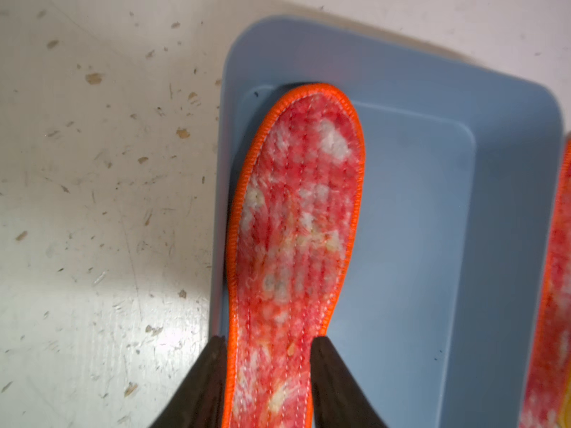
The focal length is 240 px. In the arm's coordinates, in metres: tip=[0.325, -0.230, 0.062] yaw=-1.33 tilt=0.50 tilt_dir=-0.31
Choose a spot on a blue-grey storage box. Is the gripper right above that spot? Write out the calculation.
Blue-grey storage box: at (431, 329)
Spot straight below the gripper: (252, 309)
Error right in the image ~ 0.129 m
Error up in the image ~ -0.032 m
Image right, in the arm's axes = (cos(yaw), sin(yaw)) = (cos(-1.33), sin(-1.33)) = (0.238, -0.971)
Image up, in the arm's axes = (-sin(yaw), cos(yaw)) = (0.971, 0.238)
Move = error right * image right + error up * image up = 0.129 * (0.238, -0.971) + (-0.032) * (0.971, 0.238) = (0.000, -0.133) m
Target = tip + move = (0.325, -0.230) + (0.000, -0.133) = (0.325, -0.363) m
Length of the move = sqrt(0.000**2 + (-0.133)**2) = 0.133 m
Lined up (within 0.02 m)? 0.133 >= 0.02, so no
